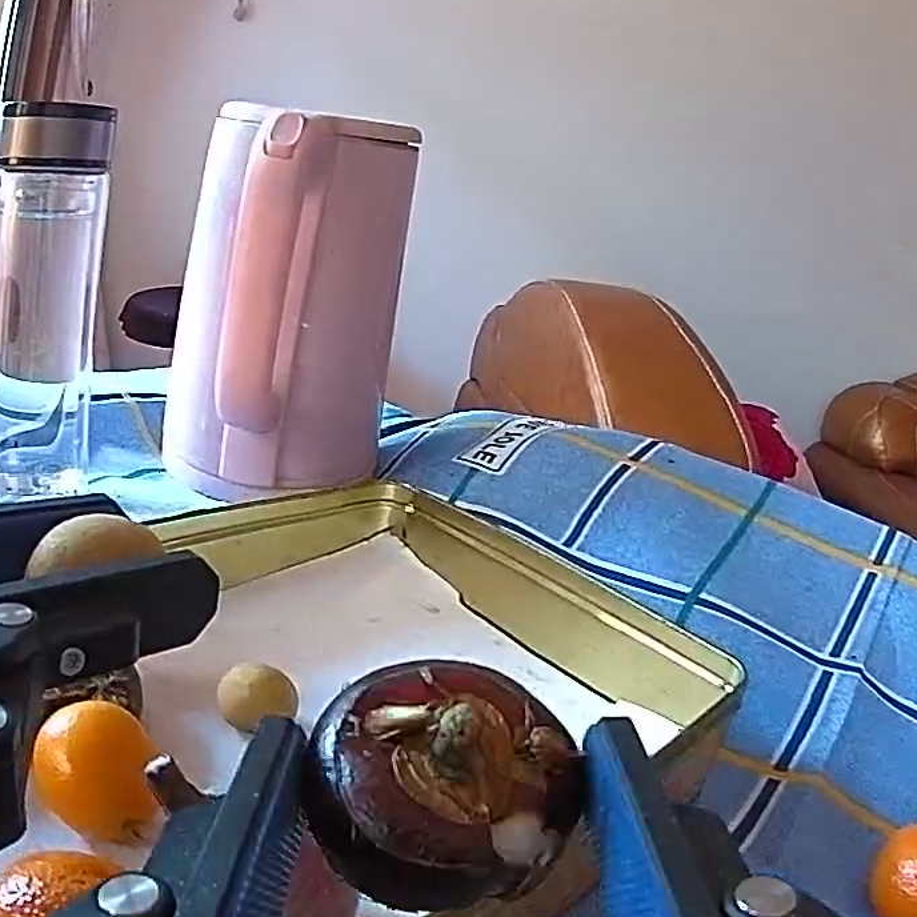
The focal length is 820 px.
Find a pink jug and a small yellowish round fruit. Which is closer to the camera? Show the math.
Pink jug: pixel (299, 232), depth ≈ 36.2 cm
Small yellowish round fruit: pixel (99, 539), depth ≈ 14.7 cm
Comparison: 14.7 < 36.2
Closer to the camera: small yellowish round fruit
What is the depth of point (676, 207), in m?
2.346
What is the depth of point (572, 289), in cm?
151.9
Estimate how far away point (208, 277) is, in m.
0.436
